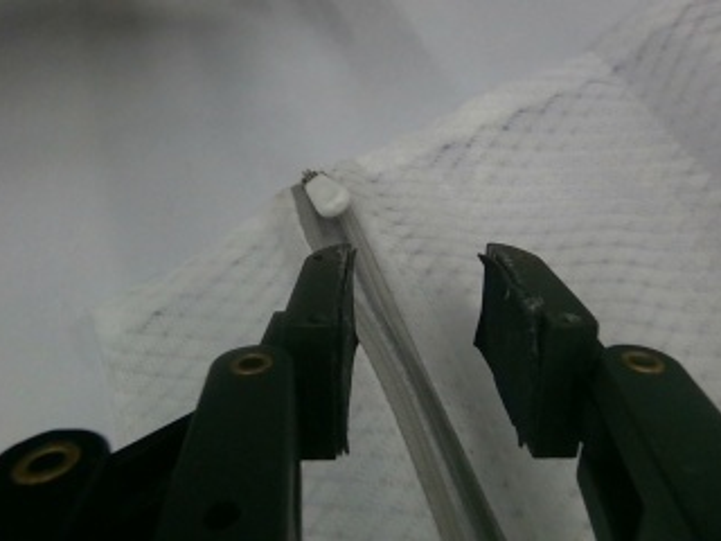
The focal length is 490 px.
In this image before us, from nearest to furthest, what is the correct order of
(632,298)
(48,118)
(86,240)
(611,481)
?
(611,481), (632,298), (86,240), (48,118)

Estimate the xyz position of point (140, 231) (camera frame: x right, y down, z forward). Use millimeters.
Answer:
(-77, -14, 176)

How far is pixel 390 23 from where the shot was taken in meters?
0.193

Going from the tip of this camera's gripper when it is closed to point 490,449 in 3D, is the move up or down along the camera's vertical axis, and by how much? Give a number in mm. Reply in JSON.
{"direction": "down", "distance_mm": 34}

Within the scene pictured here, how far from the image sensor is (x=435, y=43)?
0.183 m

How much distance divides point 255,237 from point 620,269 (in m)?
0.111

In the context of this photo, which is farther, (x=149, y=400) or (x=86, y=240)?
(x=86, y=240)

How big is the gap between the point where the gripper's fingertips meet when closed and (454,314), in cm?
2.4

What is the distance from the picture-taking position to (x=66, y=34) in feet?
0.777

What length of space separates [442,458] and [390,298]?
43mm

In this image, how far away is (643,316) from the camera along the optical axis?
121 millimetres

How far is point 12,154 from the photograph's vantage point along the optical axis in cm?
20.9

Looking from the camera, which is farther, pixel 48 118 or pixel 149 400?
pixel 48 118

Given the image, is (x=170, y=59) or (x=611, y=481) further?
(x=170, y=59)

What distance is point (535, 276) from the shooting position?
0.274 ft

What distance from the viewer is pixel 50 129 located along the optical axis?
21.0 centimetres

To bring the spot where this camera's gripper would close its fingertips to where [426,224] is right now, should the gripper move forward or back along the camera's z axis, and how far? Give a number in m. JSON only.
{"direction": "forward", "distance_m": 0.037}

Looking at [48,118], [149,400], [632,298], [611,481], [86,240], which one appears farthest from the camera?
[48,118]

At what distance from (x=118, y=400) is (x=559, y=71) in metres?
0.177

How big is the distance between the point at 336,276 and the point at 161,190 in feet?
0.388

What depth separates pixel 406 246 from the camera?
0.145m

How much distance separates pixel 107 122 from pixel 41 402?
111mm

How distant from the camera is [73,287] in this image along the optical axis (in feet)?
0.568

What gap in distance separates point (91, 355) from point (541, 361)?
14.4 cm

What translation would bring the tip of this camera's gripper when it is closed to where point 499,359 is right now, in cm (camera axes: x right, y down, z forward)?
(1.0, 1.0, -2.2)

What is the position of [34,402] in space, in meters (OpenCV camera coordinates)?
(-0.101, 0.041, 0.158)

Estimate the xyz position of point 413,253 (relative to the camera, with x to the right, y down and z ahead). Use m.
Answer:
(0.016, -0.005, 0.142)
